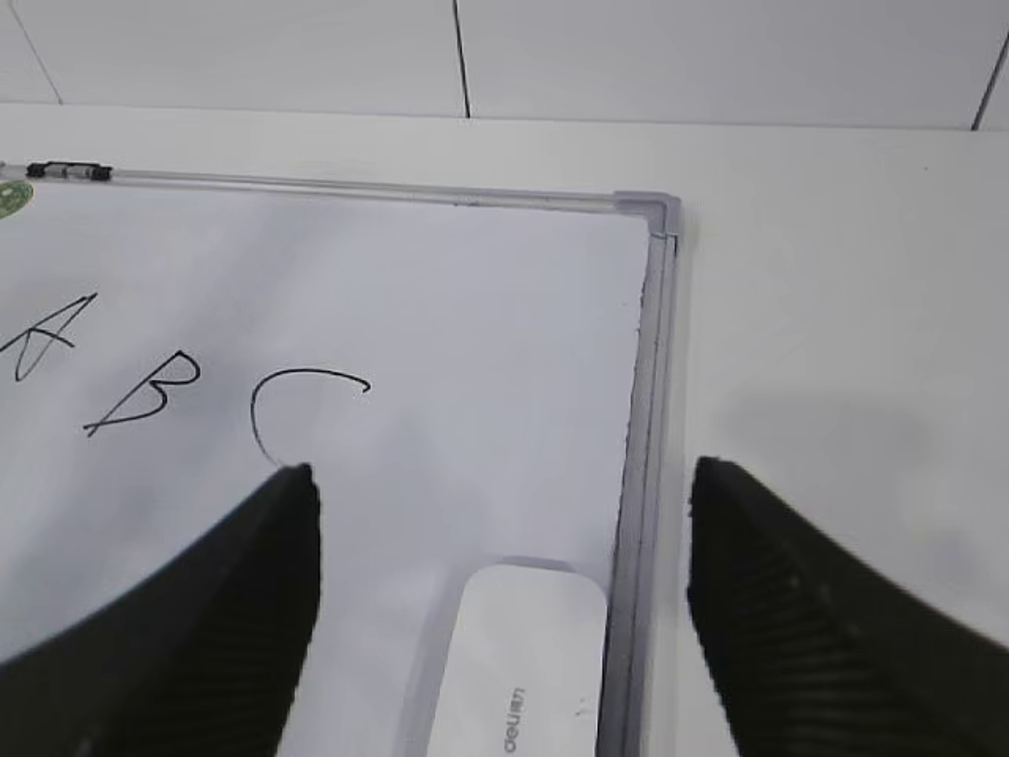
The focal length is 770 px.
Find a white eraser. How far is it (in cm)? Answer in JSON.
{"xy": [524, 669], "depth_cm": 30.1}
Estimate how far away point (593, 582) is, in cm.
33.1
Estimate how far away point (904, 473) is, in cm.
39.3
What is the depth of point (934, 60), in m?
0.562
